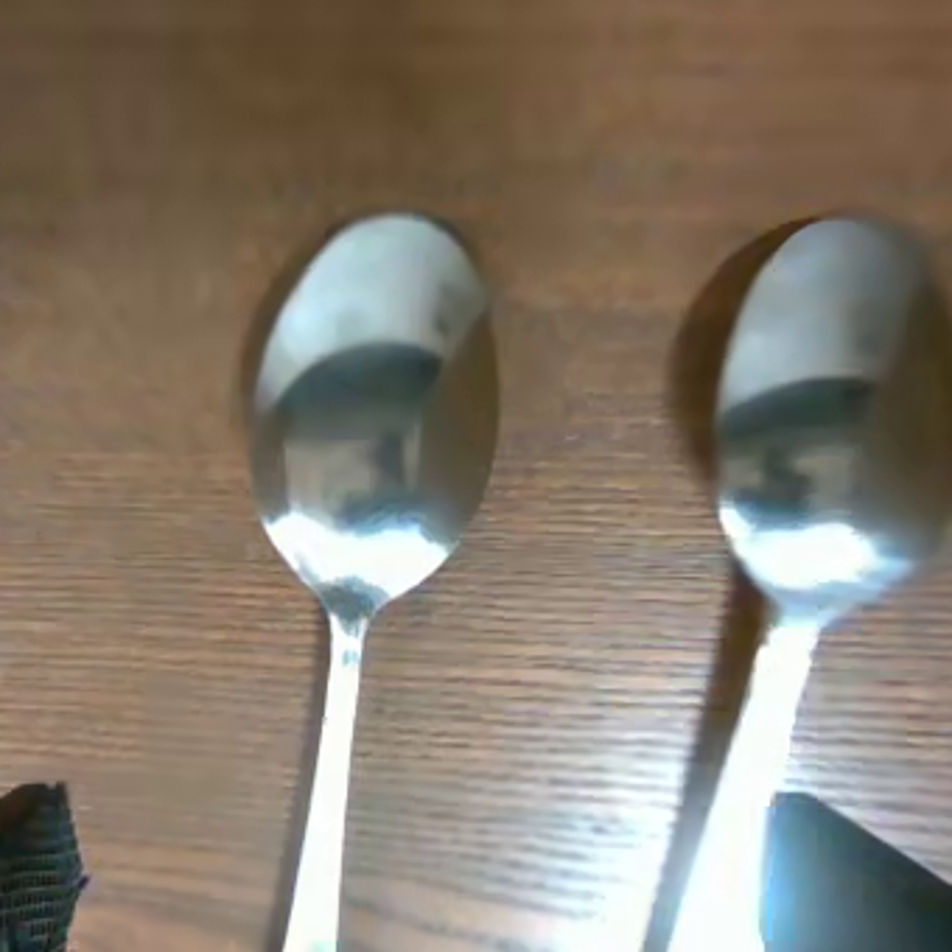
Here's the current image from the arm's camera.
Input: Along the approach direction, how far must the gripper still advance to reach the large shiny steel spoon near 841,424? A rough figure will do.
Output: Roughly 3 inches.
Input: Tell me how to nudge the arm so it's aiming right at the large shiny steel spoon near 841,424. A rough figure will do.
Output: The move is 3 inches right and 1 inch up.
